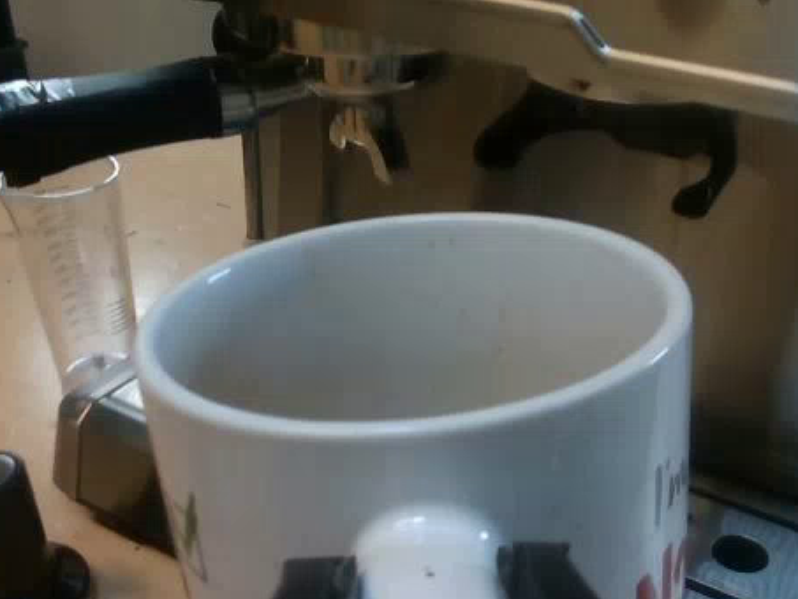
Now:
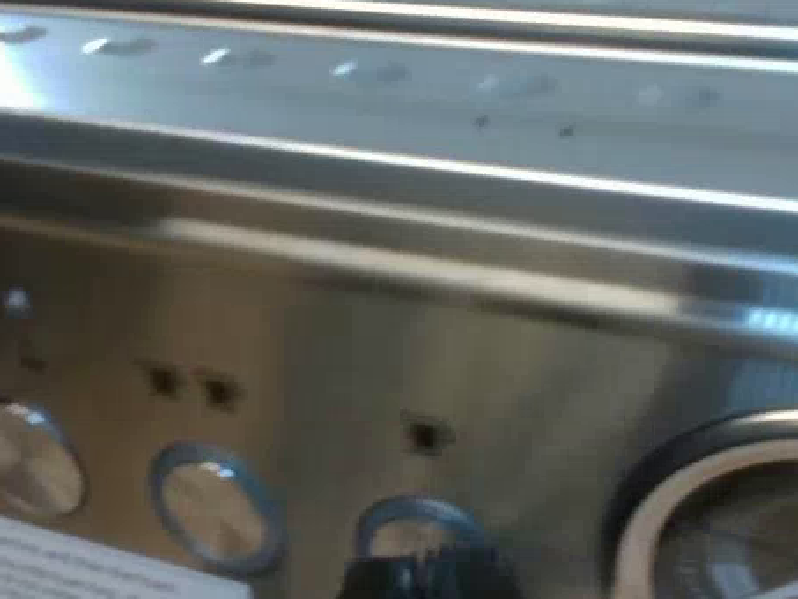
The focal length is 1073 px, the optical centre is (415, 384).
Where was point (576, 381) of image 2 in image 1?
out of view
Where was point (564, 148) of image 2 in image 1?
out of view
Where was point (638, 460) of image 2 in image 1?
out of view
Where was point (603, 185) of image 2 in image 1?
out of view
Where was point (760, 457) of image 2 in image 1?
out of view
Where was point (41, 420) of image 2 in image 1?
out of view
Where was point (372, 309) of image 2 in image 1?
out of view
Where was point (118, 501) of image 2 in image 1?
out of view
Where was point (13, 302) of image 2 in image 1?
out of view
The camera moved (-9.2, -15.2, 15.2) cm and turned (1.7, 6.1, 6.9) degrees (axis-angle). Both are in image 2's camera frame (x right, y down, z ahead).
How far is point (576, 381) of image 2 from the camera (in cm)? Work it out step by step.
Same point in image 1: out of view, so can't triangulate
Depth by eye: about 10.8 cm
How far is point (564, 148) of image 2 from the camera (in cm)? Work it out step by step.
Same point in image 1: out of view, so can't triangulate
Depth by eye: about 10.5 cm
